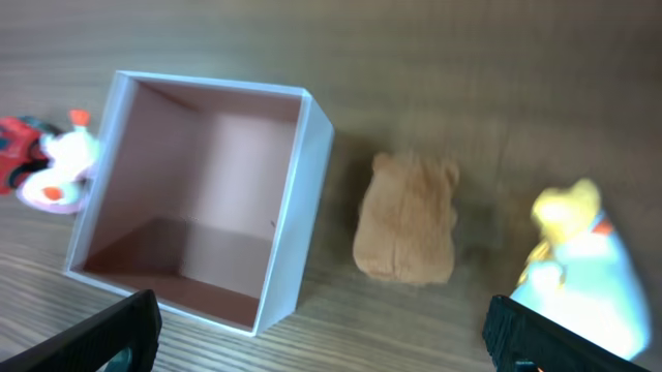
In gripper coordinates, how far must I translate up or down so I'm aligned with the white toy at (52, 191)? Shift 89 mm down.
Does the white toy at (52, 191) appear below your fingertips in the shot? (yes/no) No.
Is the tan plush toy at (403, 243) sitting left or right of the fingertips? The answer is right.
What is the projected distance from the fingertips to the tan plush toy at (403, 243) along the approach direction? 136 mm from the fingertips.
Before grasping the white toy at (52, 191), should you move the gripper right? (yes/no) No
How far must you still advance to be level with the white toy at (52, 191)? 259 mm ahead.
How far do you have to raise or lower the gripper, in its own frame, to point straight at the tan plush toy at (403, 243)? Move the gripper 71 mm down.
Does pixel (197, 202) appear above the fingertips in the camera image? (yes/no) Yes.
